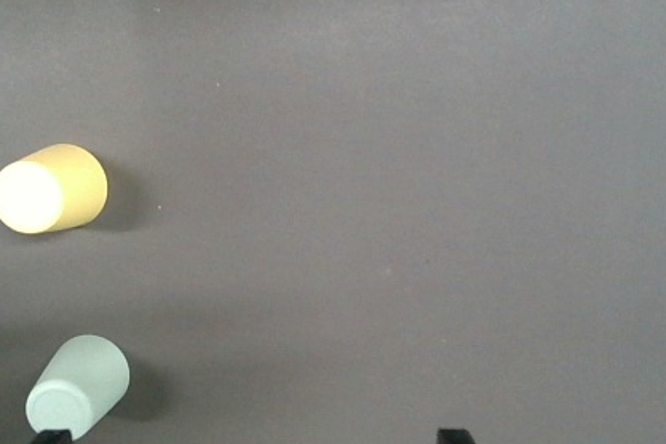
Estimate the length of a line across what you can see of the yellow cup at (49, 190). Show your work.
True size ≈ 6.5 cm
Endpoints: (36, 152), (62, 229)
Apparent size = √((62 − 36)² + (229 − 152)²) = 81 px
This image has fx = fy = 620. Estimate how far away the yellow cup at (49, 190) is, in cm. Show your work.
Distance from the camera = focal length × true size / apparent size = 620 × 6.5 / 81 = 49.8 cm
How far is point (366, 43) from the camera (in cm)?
53.4
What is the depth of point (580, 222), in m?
0.562
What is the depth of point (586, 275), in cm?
57.2
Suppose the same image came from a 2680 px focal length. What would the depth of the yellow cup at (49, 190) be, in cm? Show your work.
Distance from the camera = focal length × true size / apparent size = 2680 × 6.5 / 81 = 215.1 cm
